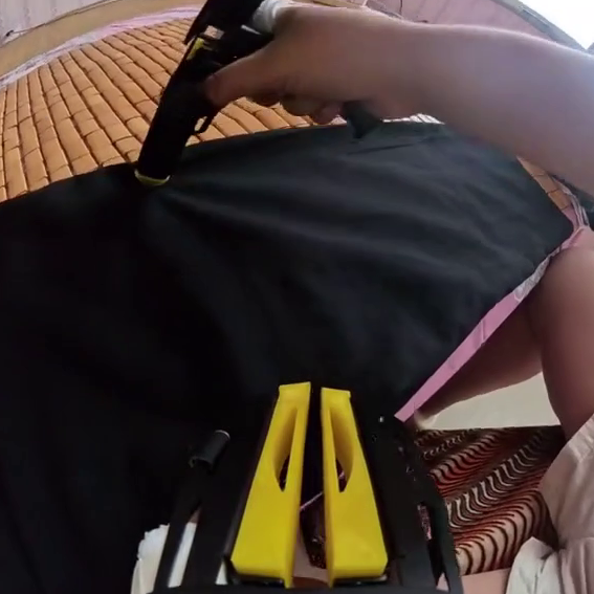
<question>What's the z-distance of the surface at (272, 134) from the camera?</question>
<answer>27.4 centimeters</answer>
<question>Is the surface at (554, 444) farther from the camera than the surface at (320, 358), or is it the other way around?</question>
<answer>the surface at (554, 444)</answer>
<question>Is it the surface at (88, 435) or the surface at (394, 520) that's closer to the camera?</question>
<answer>the surface at (394, 520)</answer>
